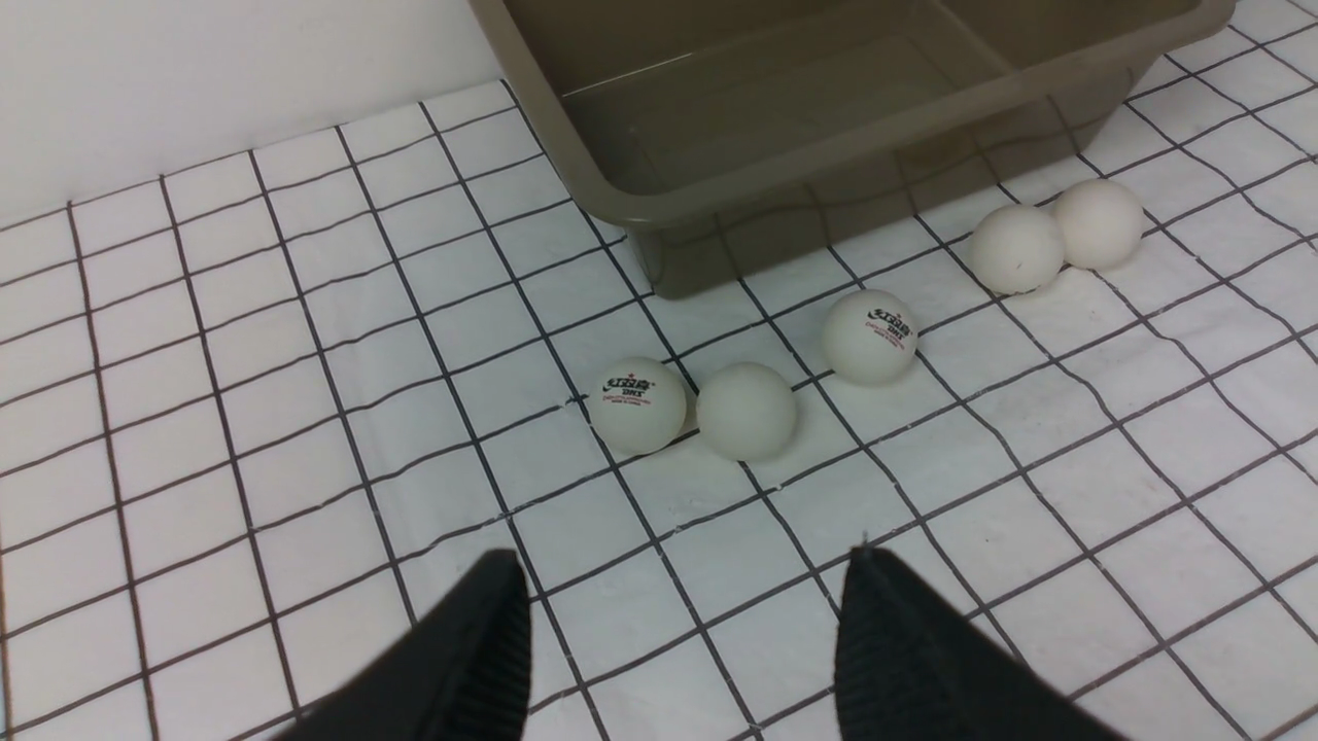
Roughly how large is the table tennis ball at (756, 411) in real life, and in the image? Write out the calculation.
Real span ≈ 3.9 cm
Edges: (697, 411), (797, 411)
Span in pixels = 797 − 697 = 100 px
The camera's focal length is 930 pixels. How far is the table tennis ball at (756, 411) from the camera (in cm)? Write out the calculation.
Distance = focal length × real span ÷ span in pixels = 930 × 3.9 ÷ 100 = 36.3 cm
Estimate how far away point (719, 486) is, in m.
0.374
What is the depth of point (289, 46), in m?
0.483
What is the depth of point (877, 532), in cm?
35.8
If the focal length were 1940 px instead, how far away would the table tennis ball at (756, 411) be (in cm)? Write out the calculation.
Distance = focal length × real span ÷ span in pixels = 1940 × 3.9 ÷ 100 = 75.7 cm
